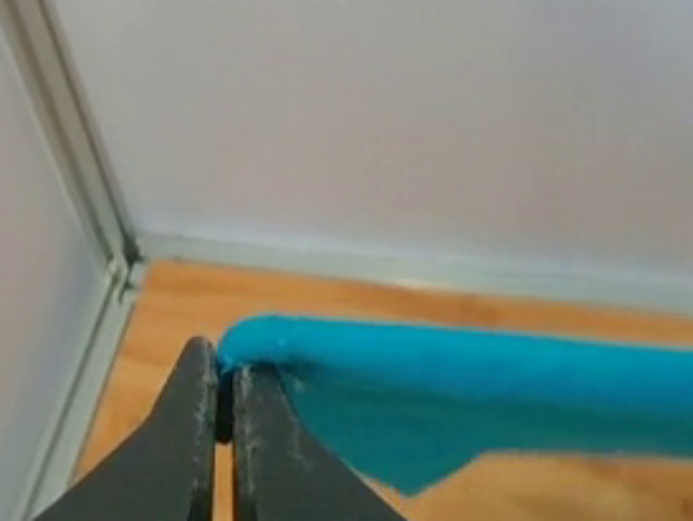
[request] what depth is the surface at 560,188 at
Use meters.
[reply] 0.730 m or so.
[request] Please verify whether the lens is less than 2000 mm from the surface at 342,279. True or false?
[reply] true
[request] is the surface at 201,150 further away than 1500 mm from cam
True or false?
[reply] false
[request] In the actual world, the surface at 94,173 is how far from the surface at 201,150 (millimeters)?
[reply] That's roughly 95 mm.
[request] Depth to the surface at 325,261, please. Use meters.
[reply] Around 0.818 m.
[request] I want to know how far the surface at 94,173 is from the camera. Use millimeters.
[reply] Estimated at 784 mm.
